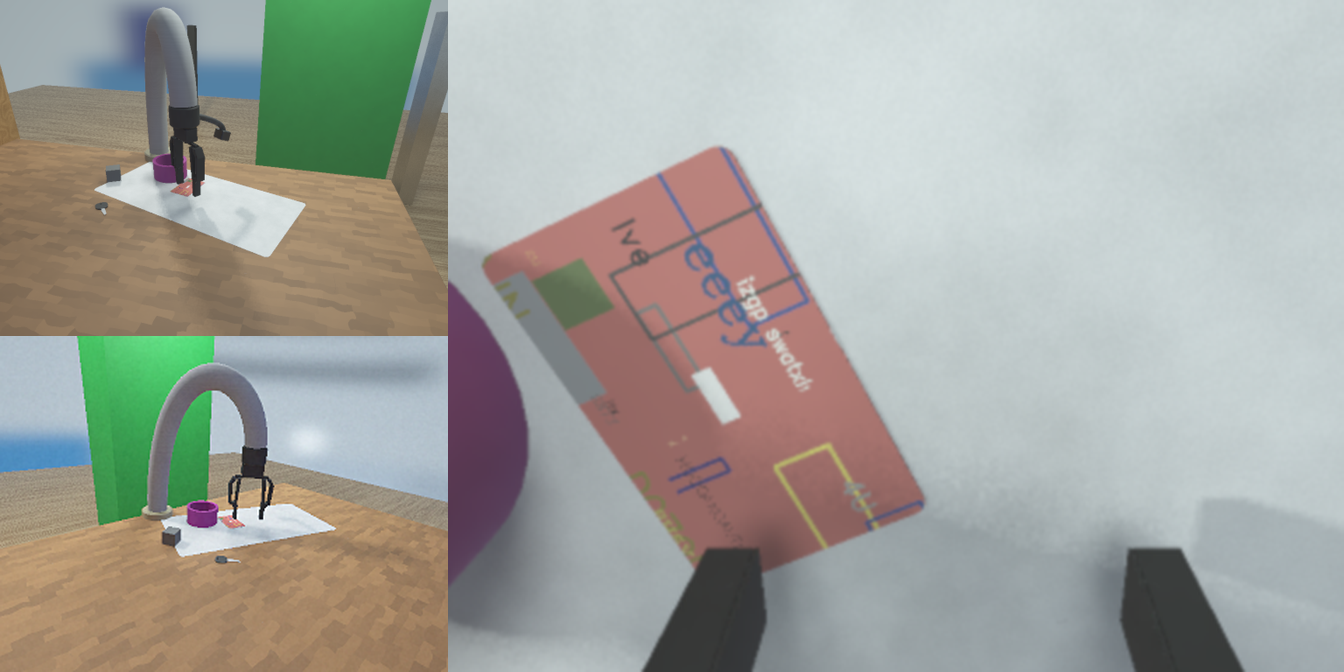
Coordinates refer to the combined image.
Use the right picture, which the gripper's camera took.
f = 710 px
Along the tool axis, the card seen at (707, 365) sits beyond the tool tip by 0.023 meters.
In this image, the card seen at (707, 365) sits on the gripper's left.
